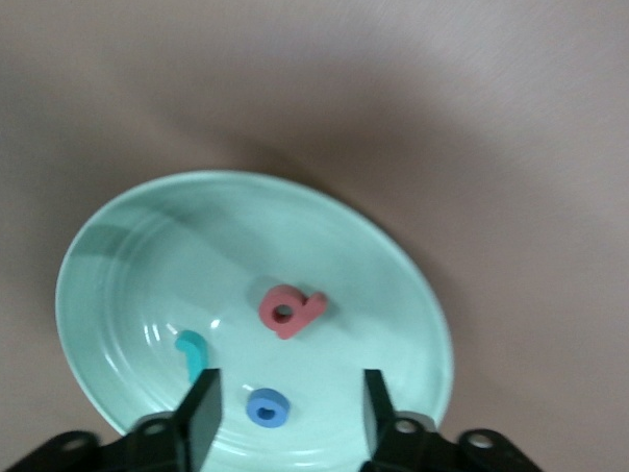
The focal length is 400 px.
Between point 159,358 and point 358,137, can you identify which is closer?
point 358,137

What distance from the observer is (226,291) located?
0.688ft

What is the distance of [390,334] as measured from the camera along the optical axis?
0.203m

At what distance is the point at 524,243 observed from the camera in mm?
181

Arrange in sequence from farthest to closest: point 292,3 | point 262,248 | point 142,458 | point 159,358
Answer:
1. point 159,358
2. point 262,248
3. point 292,3
4. point 142,458

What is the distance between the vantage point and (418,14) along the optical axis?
0.497 feet

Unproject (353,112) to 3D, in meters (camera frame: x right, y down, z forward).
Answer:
(0.016, -0.052, 0.170)

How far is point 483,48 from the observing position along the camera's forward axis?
0.501 ft

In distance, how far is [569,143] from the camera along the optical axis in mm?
162

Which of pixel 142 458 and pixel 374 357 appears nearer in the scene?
pixel 142 458

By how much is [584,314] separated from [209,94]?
201mm

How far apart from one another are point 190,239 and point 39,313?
0.125 m

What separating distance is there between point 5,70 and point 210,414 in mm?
180

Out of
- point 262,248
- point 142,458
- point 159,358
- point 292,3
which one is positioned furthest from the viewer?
point 159,358

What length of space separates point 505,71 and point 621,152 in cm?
5.8

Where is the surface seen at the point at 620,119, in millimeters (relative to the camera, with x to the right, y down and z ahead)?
(119, -45, 155)

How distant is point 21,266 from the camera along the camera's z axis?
0.761 ft

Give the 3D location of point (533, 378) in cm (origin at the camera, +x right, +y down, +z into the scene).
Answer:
(11.5, 7.5, 20.9)

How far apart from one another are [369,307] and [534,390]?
10.2 cm

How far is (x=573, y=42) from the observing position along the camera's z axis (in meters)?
0.148

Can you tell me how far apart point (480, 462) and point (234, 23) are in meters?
0.172

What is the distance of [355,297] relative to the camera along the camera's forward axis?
19.8cm

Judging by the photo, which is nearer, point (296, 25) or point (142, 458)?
point (142, 458)
